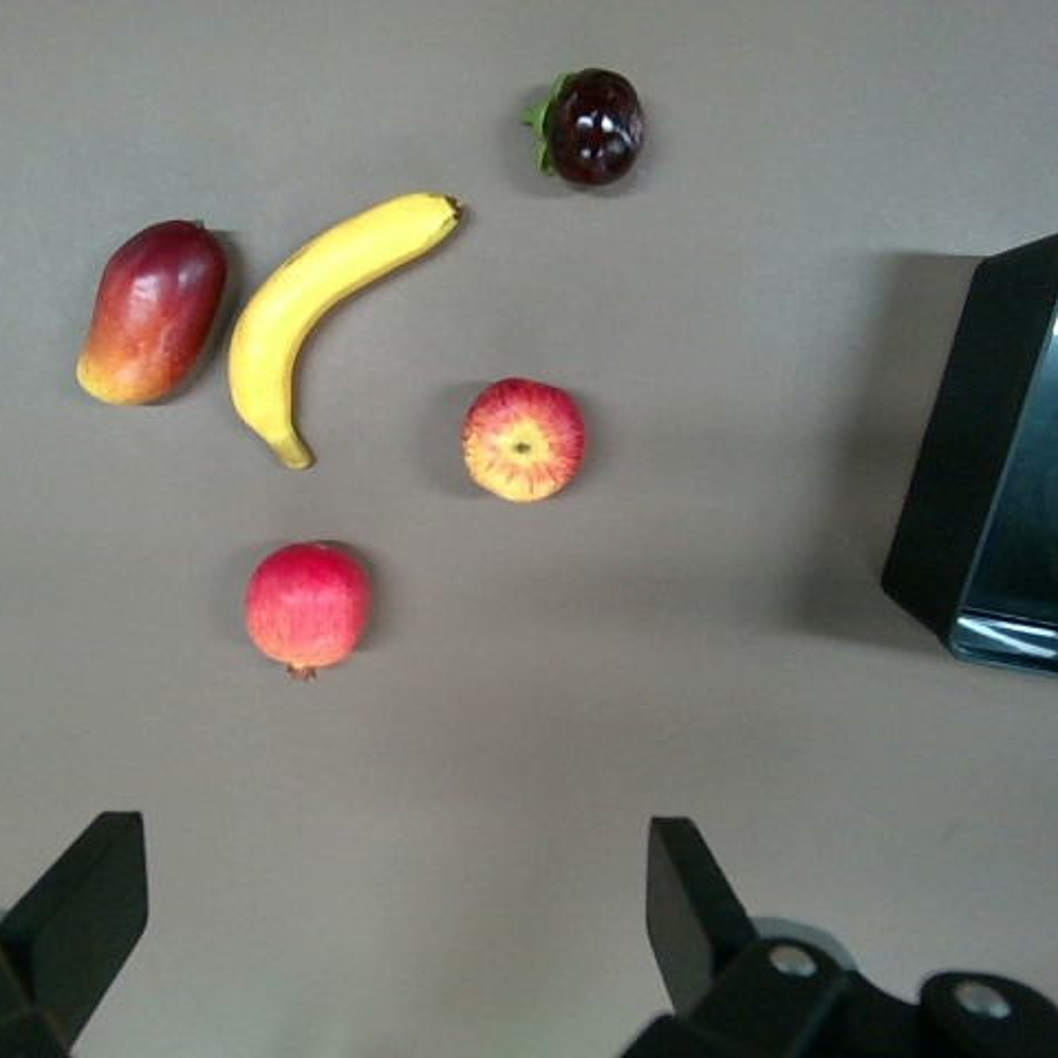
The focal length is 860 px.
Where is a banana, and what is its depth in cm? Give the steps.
Location: (314, 311)
Edges: (252, 426), (392, 199)
Size in pixels = sqrt((392 - 252)^2 + (426 - 199)^2) = 267 px
True size ≈ 16.0 cm
Distance from the camera = focal length * true size / size in pixels = 860 * 16.0 / 267 = 51.5 cm
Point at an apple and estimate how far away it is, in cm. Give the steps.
Location: (523, 435)
Edges: (461, 440), (585, 440)
Size in pixels = 585 - 461 = 124 px
True size ≈ 7.2 cm
Distance from the camera = focal length * true size / size in pixels = 860 * 7.2 / 124 = 49.9 cm
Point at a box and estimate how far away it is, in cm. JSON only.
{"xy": [1039, 439], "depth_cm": 54.7}
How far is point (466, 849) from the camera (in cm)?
62.1
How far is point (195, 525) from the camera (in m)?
0.58
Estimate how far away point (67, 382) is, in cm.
55.7
